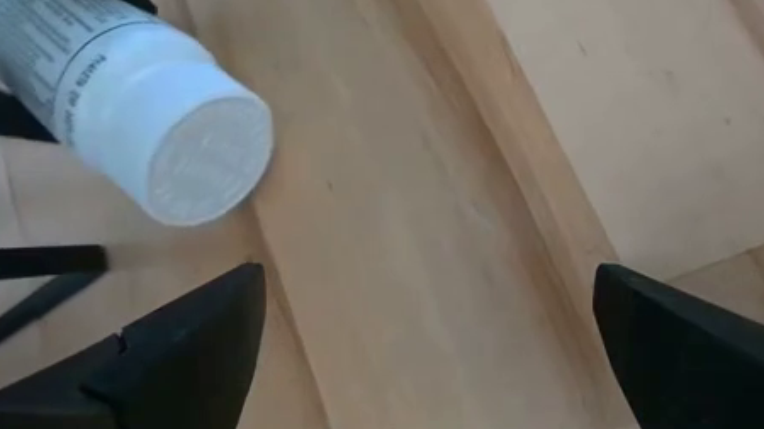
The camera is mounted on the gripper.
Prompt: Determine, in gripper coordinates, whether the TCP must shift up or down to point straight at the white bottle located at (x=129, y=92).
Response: up

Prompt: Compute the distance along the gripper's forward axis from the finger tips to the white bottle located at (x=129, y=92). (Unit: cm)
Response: approximately 4.6 centimetres

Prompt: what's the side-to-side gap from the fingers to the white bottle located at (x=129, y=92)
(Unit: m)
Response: 0.077 metres left

